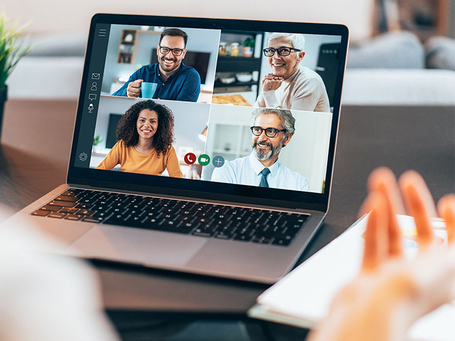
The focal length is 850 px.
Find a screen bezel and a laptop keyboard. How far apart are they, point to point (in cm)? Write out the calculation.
Screen bezel: at (199, 184), depth ≈ 92.5 cm
Laptop keyboard: at (175, 217), depth ≈ 85.8 cm
Difference in the image plane ≈ 4.3 cm
Depth difference = 92.5 - 85.8 = 6.7 cm
Straight-line distance = √(difference in the image plane² + depth difference²) = √(4.3² + 6.7²) = 8.0 cm
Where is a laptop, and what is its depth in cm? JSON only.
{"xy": [200, 145], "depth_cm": 92.8}
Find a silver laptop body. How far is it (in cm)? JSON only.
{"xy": [193, 188], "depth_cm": 92.6}
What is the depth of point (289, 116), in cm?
90.6
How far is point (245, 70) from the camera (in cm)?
93.3
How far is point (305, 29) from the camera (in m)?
0.930
